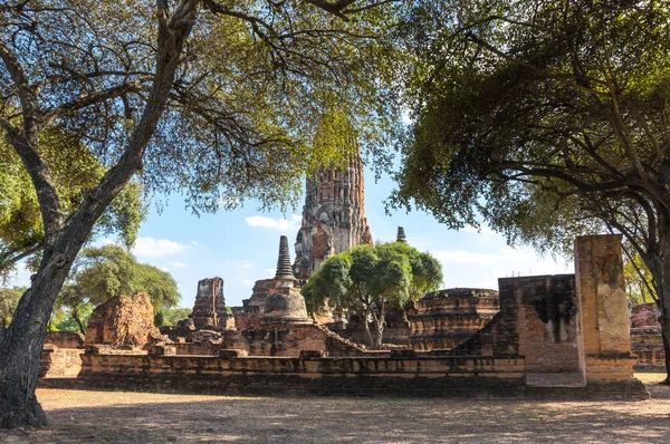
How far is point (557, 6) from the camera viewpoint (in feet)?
30.4

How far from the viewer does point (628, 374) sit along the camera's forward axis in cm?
1103

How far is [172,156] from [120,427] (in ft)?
19.9

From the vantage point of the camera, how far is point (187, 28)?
7.65 metres

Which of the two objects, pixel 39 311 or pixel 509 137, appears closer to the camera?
pixel 39 311

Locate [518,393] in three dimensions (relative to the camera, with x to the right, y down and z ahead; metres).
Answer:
(3.42, 3.19, 11.16)

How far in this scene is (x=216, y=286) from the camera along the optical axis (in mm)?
54719

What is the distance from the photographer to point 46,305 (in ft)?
23.0

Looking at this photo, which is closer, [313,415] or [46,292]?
[46,292]

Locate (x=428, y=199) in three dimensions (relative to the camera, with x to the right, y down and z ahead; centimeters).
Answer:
(185, -45, 1188)

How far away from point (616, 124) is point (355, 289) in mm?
29958

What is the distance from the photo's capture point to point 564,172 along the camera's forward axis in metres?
11.2

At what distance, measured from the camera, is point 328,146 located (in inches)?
441

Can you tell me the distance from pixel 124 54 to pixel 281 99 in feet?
10.4

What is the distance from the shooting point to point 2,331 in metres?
6.97

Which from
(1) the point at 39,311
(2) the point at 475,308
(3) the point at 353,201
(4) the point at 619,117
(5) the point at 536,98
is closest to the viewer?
(1) the point at 39,311

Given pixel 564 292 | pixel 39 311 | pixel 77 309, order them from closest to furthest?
1. pixel 39 311
2. pixel 564 292
3. pixel 77 309

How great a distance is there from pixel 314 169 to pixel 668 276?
21.2ft

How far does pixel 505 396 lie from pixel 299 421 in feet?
15.2

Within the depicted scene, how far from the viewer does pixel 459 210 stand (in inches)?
479

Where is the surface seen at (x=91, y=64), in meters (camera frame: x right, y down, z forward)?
(-4.48, -2.90, 10.99)

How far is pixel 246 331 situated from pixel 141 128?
16.4 meters

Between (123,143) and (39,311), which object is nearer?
(39,311)
